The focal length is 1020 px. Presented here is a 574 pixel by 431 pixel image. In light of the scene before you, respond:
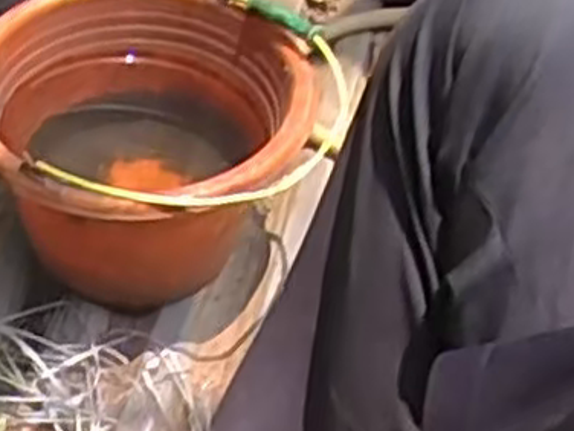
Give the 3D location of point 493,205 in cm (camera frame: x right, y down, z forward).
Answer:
(7.5, -0.3, 40.4)

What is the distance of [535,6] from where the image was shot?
387 mm

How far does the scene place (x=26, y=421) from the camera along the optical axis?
29.85 inches

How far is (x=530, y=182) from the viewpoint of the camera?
1.303ft

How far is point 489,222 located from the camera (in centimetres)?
40.6

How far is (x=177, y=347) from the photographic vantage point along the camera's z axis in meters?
0.859

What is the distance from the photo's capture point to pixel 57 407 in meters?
0.775

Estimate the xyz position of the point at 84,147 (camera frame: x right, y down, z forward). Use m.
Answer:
(-0.189, -0.064, 0.940)

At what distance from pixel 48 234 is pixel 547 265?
469mm

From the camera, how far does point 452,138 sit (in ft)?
1.365

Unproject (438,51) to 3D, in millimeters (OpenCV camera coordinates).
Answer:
(57, -64, 419)

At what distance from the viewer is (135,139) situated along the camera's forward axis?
96.0 cm

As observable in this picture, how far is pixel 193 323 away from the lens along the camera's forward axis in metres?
0.908
